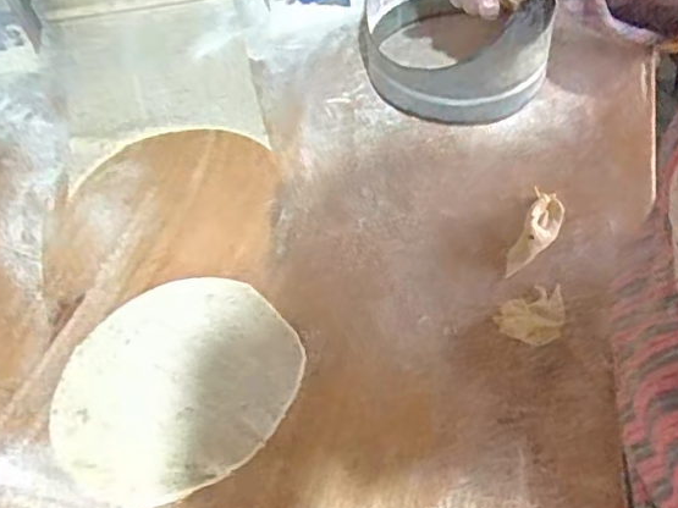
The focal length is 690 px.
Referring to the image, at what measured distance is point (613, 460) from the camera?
0.421 meters

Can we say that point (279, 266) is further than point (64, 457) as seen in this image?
Yes

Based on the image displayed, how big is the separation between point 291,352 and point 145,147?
0.862 feet

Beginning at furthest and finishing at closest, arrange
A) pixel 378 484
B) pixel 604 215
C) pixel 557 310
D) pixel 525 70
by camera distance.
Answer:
pixel 525 70 → pixel 604 215 → pixel 557 310 → pixel 378 484

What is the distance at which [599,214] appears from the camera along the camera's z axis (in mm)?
544

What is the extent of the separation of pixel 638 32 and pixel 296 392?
0.374 m

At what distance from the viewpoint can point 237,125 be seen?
664 mm

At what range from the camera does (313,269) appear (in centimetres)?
54.8

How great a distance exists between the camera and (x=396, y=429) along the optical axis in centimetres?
45.9

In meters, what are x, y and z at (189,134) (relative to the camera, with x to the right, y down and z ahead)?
(-0.131, -0.108, 0.659)

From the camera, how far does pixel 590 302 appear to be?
19.42 inches

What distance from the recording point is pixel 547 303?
497 millimetres

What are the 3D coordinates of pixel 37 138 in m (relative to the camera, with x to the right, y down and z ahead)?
(-0.265, -0.103, 0.674)

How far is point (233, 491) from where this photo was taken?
451 mm

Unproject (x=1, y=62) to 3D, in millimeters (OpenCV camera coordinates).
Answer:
(-323, -187, 742)

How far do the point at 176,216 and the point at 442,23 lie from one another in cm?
35.4

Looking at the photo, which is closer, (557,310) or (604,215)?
(557,310)

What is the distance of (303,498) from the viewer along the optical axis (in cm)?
44.1

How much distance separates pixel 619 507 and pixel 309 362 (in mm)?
227

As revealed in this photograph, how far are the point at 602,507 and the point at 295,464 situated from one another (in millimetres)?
195

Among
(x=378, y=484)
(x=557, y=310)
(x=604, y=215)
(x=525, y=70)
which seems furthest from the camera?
(x=525, y=70)

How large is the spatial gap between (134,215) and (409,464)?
0.313 meters

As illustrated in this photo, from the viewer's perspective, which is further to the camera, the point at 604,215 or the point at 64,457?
the point at 604,215
